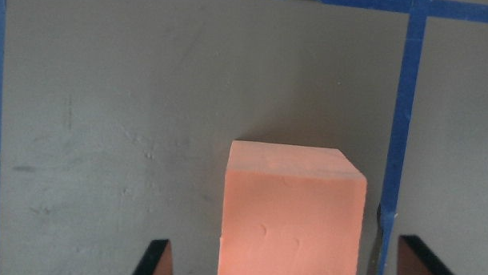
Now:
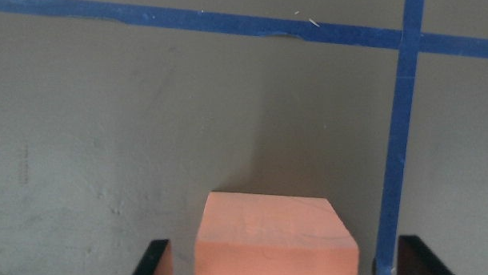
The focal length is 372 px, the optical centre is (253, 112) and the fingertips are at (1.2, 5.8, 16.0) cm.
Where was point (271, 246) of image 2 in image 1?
[291, 176]
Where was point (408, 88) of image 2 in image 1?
[416, 50]
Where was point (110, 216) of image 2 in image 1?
[143, 160]
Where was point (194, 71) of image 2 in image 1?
[221, 30]
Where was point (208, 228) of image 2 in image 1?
[236, 162]
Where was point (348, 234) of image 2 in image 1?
[357, 171]
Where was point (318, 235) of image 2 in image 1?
[332, 170]
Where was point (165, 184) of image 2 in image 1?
[193, 133]
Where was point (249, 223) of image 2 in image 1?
[270, 161]
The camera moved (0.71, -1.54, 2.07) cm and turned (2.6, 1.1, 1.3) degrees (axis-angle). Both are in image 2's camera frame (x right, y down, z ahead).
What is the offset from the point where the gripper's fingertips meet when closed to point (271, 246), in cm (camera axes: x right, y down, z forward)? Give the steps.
In image 1: (291, 176)
Lens distortion: small
Corrected for the turn = (291, 176) rotated by (-2.6, -1.1, -1.3) degrees = (286, 193)
Disparity in y = 193 - 246 = -53 px
Pixels from centre = 193 - 112 = 81 px
Depth = (focal length * move down - pixels from centre * move ahead) / disparity = (372 * (-1.54) - 81 * 2.07) / (-53) = (-572.88 - 167.67) / (-53) = -740.55 / (-53) = 14.0 cm
Right of the camera = (x - centre x) * depth / focal length = (271 - 253) * 14.0 / 372 = 0.7 cm
Down from the camera = (y - centre y) * depth / focal length = (246 - 112) * 14.0 / 372 = 5.0 cm
Offset = (right, down, depth) - fingertips = (0.7, 5.0, 14.0) - (1.2, 5.8, 16.0) = (-0.5, -0.8, -2.0) cm
Between the fingers? yes
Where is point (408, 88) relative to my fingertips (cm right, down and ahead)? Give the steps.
In image 1: (416, 50)
Lens distortion: small
Corrected for the turn = (416, 50) rotated by (-2.6, -1.1, -1.3) degrees = (405, 64)
Disparity in y = 64 - 88 = -24 px
Pixels from centre = 64 - 112 = -48 px
Depth = (focal length * move down - pixels from centre * move ahead) / disparity = (372 * (-1.54) - (-48) * 2.07) / (-24) = (-572.88 - (-99.36)) / (-24) = -473.52 / (-24) = 19.7 cm
Right of the camera = (x - centre x) * depth / focal length = (408 - 253) * 19.7 / 372 = 8.2 cm
Down from the camera = (y - centre y) * depth / focal length = (88 - 112) * 19.7 / 372 = -1.3 cm
Offset = (right, down, depth) - fingertips = (8.2, -1.3, 19.7) - (1.2, 5.8, 16.0) = (7.0, -7.1, 3.7) cm
Between the fingers? no
